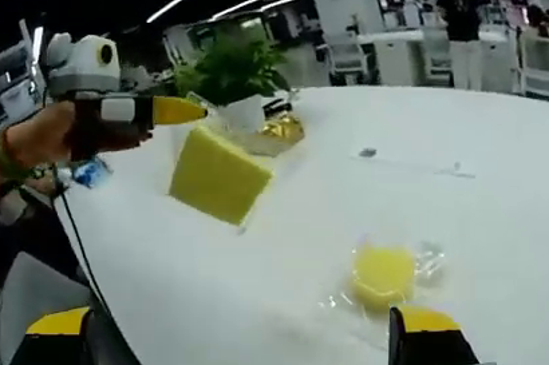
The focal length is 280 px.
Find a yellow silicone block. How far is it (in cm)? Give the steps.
Position in the image: (217, 179)
Edge pixels: (180, 155), (254, 201)
Span in the image = √((254 − 180)² + (201 − 155)²) = 87 px
Physical span ≈ 8.3 cm
Depth = focal length × physical span ÷ span in the image = 280 × 8.3 ÷ 87 = 26.7 cm
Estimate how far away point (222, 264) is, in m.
0.45
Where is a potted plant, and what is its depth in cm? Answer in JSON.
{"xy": [234, 72], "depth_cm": 79.9}
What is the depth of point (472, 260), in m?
0.28
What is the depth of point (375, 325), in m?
0.27
